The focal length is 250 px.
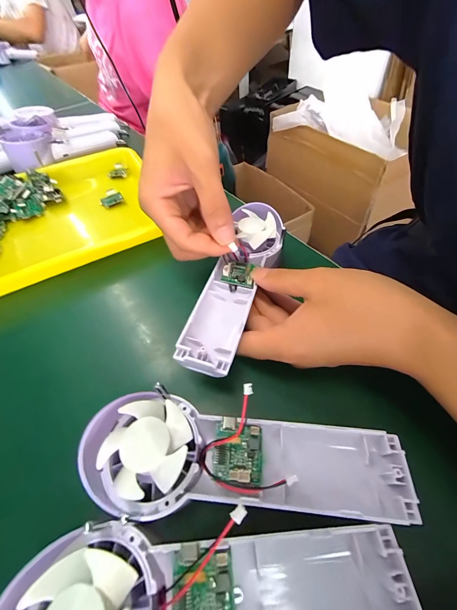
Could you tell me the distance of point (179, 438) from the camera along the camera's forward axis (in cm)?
14.4

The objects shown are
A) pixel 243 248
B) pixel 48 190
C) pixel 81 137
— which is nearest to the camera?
pixel 243 248

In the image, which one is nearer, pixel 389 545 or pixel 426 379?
pixel 389 545

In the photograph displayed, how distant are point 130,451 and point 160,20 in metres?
0.971

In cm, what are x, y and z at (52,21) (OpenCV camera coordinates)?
(-101.5, -162.9, 145.6)

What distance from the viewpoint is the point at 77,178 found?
1.352ft

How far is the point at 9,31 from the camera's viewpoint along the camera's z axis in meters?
1.381

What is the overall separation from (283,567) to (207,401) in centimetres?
10.2

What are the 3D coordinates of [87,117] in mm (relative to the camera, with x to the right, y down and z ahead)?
(-282, -373, 504)

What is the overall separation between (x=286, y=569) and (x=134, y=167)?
1.680 feet

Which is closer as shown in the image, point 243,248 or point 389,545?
point 389,545

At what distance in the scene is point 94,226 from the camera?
344mm

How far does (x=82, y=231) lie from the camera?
0.345 meters

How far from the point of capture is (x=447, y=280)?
253mm

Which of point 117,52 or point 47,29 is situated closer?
point 117,52

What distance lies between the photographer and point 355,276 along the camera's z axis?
0.167 meters

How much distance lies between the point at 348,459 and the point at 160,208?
0.698 ft

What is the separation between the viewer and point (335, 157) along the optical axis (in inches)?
35.64

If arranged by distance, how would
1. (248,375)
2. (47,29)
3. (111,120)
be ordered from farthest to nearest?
1. (47,29)
2. (111,120)
3. (248,375)

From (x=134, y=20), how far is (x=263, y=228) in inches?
31.00

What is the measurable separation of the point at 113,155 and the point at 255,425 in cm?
47.3

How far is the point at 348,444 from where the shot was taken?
151 millimetres

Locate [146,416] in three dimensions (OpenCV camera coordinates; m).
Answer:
(-0.047, 0.064, 0.146)
